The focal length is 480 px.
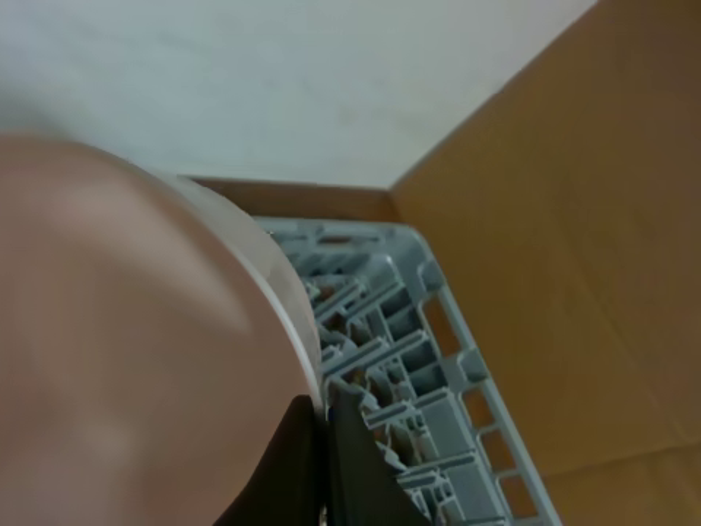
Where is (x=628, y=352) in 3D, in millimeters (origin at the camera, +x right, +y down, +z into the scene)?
(270, 88, 483)

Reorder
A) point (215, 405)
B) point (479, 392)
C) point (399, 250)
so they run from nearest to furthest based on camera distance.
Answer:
point (215, 405), point (479, 392), point (399, 250)

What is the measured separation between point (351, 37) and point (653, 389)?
427 mm

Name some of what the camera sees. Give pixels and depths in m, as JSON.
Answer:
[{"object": "pink bowl", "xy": [69, 336], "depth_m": 0.137}]

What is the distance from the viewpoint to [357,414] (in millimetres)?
84

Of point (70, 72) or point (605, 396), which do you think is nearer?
point (70, 72)

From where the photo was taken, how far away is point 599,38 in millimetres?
483

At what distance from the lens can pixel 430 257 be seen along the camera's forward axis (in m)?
0.481

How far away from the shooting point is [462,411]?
1.486 feet

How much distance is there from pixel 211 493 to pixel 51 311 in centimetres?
7.1

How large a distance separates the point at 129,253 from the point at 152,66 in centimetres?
26.2

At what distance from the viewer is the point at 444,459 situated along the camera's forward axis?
424mm

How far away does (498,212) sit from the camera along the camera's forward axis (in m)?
0.565

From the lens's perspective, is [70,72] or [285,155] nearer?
[70,72]

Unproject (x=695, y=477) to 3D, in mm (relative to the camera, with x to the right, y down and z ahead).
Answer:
(313, 195, 456)

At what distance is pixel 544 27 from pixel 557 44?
0.036 m

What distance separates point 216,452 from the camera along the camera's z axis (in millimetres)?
139

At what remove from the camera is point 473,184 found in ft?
1.920
